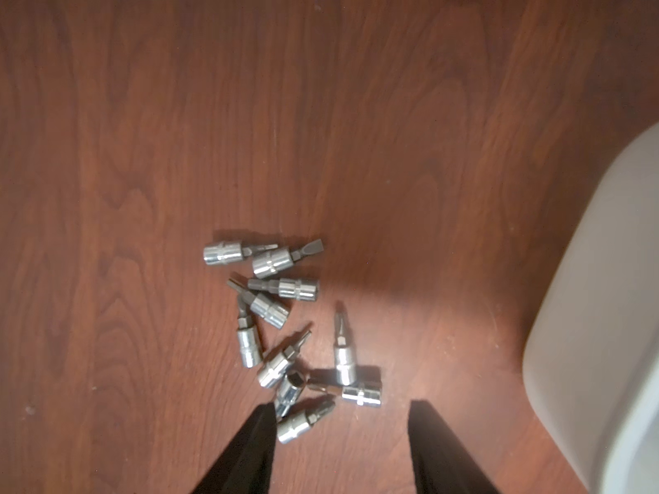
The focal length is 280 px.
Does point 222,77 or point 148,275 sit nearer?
point 222,77

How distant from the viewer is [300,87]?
0.127 metres

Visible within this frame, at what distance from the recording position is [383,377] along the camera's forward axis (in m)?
0.144

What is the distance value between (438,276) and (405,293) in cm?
1.8

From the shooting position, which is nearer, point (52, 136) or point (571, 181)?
point (571, 181)

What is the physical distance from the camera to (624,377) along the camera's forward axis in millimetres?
66

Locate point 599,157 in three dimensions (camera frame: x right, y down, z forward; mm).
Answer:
(119, -37, 116)

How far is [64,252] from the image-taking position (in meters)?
0.154

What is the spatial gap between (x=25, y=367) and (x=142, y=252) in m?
0.104

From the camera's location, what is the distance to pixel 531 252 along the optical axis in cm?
12.5

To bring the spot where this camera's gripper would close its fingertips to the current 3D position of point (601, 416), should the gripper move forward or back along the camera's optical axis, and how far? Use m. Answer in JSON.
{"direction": "back", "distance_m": 0.024}

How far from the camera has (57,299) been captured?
0.160 metres

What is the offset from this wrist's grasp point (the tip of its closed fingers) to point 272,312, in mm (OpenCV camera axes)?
(-33, -22, 45)

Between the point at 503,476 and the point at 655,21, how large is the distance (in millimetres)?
211

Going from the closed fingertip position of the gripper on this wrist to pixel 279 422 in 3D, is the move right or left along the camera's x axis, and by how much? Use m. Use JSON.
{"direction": "left", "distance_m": 0.032}

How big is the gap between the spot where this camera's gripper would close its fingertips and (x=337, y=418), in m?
0.068

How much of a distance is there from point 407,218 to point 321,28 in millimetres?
87

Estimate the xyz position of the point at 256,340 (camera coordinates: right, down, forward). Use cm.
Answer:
(-3.7, 4.5, 14.5)

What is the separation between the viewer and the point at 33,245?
15.6 cm

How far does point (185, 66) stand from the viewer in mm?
132

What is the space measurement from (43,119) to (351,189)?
15.2cm

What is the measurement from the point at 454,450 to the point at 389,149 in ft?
0.353

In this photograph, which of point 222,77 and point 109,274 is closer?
point 222,77

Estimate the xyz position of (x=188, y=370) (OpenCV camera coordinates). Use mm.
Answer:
(-78, 65, 158)

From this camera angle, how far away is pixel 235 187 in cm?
13.8
